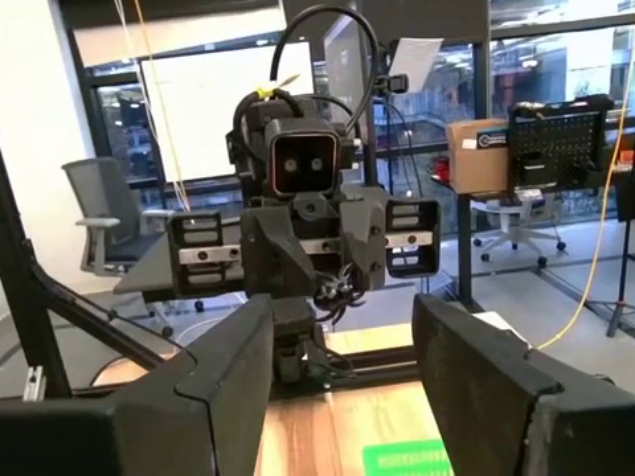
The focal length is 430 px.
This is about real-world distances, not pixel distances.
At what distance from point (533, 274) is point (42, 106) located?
12.284 ft

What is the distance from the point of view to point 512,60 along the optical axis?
343.8cm

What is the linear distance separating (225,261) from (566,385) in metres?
0.243

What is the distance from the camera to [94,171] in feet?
8.840

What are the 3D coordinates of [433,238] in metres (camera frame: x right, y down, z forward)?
(0.083, 0.000, 0.310)

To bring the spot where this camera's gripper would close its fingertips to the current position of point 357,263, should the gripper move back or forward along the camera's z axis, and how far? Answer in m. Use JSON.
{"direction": "forward", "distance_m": 0.120}

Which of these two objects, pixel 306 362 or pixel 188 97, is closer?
pixel 306 362

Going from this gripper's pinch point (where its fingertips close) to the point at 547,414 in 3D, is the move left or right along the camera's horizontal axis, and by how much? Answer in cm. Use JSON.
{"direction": "right", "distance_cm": 2.2}

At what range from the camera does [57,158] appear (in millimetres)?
3152

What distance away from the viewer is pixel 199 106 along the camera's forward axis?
3.071 meters

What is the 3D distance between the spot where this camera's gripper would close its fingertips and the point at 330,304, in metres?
0.114

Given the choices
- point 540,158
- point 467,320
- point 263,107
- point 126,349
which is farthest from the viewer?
point 540,158

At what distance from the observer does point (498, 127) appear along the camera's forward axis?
7.080 ft

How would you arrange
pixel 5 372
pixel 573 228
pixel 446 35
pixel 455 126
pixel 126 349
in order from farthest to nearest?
pixel 573 228
pixel 446 35
pixel 5 372
pixel 455 126
pixel 126 349

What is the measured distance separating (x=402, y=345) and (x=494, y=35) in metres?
3.407

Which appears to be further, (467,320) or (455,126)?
(455,126)

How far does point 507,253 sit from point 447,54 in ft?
5.367

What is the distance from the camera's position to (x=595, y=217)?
3547 mm

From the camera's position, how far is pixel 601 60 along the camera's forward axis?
3.457m

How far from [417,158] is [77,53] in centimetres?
279.8

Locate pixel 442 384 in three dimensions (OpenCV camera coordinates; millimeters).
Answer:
(25, 30, 87)

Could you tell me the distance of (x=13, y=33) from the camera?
291.9 centimetres

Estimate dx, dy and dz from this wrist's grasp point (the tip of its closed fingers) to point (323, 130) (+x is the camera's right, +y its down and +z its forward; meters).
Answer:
(-0.004, -0.092, 0.183)

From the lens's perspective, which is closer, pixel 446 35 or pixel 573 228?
pixel 446 35

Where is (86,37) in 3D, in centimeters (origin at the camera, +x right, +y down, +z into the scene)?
(-176.4, -153.1, 319.9)

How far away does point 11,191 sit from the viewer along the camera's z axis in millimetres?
572

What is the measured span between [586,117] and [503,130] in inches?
14.93
